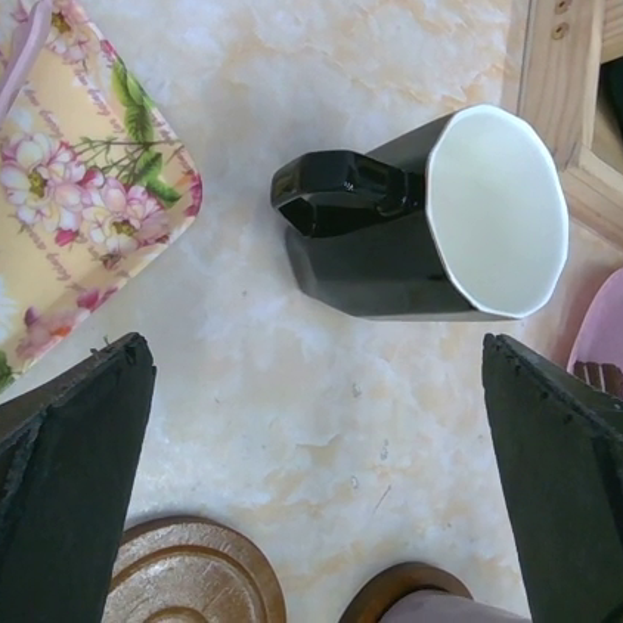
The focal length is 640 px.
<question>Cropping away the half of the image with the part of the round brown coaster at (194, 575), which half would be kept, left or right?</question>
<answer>right</answer>
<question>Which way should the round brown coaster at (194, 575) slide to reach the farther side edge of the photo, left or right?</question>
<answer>right</answer>
